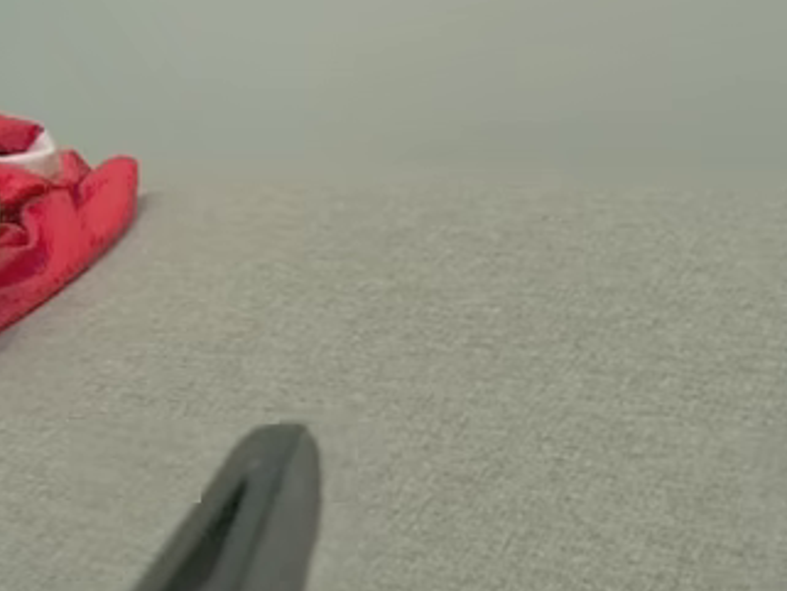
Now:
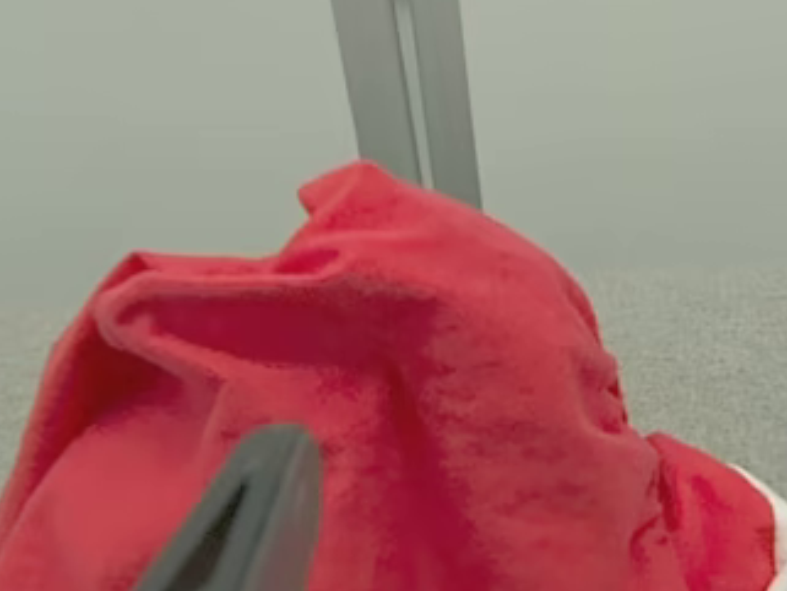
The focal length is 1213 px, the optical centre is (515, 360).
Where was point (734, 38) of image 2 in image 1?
out of view
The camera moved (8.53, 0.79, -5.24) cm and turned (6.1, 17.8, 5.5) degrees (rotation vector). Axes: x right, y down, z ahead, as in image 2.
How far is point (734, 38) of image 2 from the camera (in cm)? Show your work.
In image 1: out of view, so can't triangulate
Depth by eye ≈ 72.0 cm
